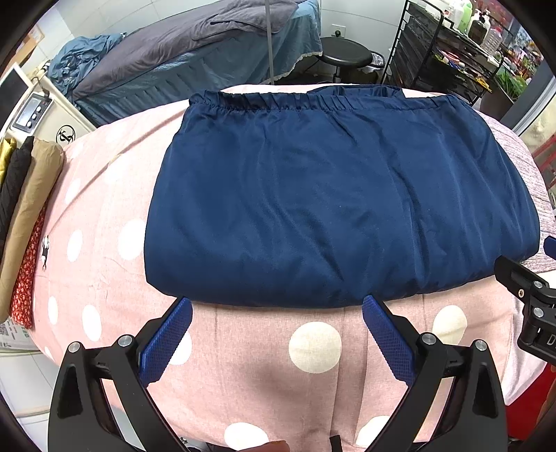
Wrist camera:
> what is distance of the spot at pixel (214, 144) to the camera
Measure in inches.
8.2in.
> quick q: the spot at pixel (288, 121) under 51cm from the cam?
Yes.
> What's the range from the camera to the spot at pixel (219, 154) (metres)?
0.204m.
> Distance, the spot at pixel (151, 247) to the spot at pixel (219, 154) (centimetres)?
11.5cm.
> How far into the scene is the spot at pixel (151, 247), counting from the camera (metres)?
0.181m.
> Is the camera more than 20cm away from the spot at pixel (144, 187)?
Yes.
